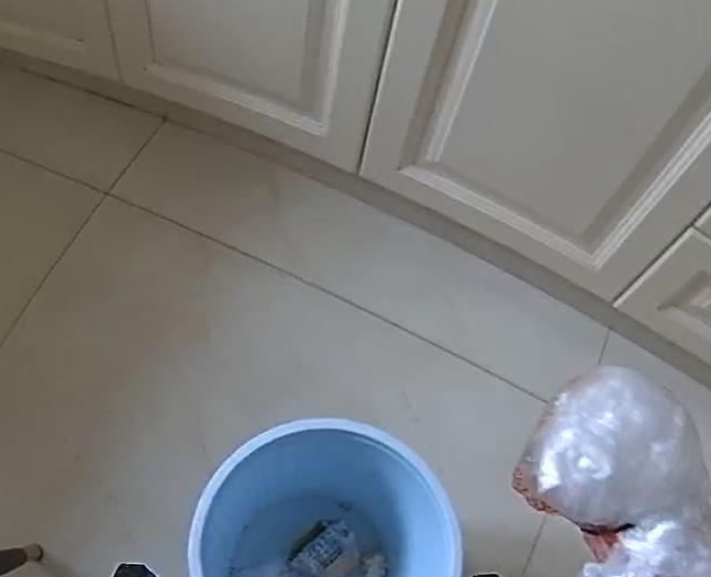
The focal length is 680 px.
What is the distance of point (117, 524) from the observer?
0.802 m

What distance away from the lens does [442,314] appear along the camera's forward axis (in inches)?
39.89

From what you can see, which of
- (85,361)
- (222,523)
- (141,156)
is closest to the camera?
(222,523)

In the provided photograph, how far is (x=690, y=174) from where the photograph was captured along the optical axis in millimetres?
701

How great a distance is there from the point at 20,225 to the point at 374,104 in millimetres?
568

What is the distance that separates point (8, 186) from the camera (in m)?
1.024

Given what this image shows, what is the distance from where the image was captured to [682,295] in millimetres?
855

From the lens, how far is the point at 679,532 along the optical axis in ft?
0.589

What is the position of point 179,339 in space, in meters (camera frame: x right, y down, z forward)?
(-0.241, 0.067, 0.937)

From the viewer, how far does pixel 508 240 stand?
3.099 feet

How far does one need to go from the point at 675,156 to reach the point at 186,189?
2.315 ft

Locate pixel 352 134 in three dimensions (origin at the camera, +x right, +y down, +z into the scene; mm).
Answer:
(-2, -209, 925)

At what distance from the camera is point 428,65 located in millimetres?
766

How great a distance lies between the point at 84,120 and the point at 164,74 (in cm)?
22.0

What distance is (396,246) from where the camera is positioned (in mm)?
1056

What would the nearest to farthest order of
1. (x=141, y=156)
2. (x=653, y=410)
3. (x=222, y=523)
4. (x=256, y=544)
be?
(x=653, y=410), (x=222, y=523), (x=256, y=544), (x=141, y=156)

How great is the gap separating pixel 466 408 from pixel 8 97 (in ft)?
3.108

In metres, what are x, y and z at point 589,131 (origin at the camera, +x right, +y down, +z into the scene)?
(0.259, -0.181, 0.732)

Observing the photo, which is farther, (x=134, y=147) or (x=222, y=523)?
(x=134, y=147)

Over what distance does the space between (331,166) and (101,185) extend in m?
0.361

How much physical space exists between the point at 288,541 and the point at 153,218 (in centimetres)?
52.6

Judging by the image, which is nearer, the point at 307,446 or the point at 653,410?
the point at 653,410

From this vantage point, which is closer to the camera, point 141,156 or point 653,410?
point 653,410
